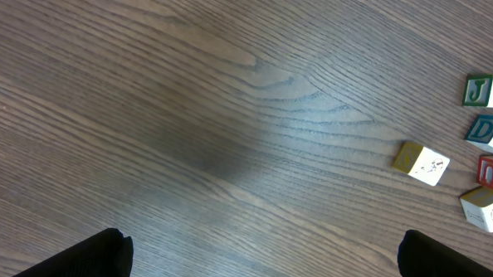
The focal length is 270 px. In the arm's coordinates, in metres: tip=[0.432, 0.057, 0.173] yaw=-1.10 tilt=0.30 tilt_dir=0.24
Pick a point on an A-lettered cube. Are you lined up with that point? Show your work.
A-lettered cube: at (485, 203)
Going straight down, the gripper lands at: (242, 154)
Offset right in the picture ≈ 0.243 m
Offset up in the picture ≈ -0.047 m
Picture right, in the arm's axes = (cos(yaw), sin(yaw)) = (cos(-1.10), sin(-1.10)) = (0.454, -0.891)
Picture up, in the arm's axes = (-sin(yaw), cos(yaw)) = (0.891, 0.454)
Move = offset right * picture right + offset up * picture up = 0.243 * (0.454, -0.891) + (-0.047) * (0.891, 0.454) = (0.068, -0.238) m
Target = tip + move = (0.432, 0.057) + (0.068, -0.238) = (0.500, -0.181) m
Distance to move = sqrt(0.068^2 + (-0.238)^2) = 0.248 m
Lined up (within 0.02 m)? 0.248 >= 0.02, so no
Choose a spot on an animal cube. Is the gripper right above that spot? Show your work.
Animal cube: at (419, 162)
Going straight down, the gripper lands at: (242, 154)
Offset right in the picture ≈ 0.165 m
Offset up in the picture ≈ -0.003 m
Picture right, in the arm's axes = (cos(yaw), sin(yaw)) = (cos(-1.10), sin(-1.10)) = (0.454, -0.891)
Picture up, in the arm's axes = (-sin(yaw), cos(yaw)) = (0.891, 0.454)
Move = offset right * picture right + offset up * picture up = 0.165 * (0.454, -0.891) + (-0.003) * (0.891, 0.454) = (0.072, -0.148) m
Target = tip + move = (0.432, 0.057) + (0.072, -0.148) = (0.504, -0.091) m
Distance to move = sqrt(0.072^2 + (-0.148)^2) = 0.165 m
Lined up (within 0.02 m)? 0.165 >= 0.02, so no
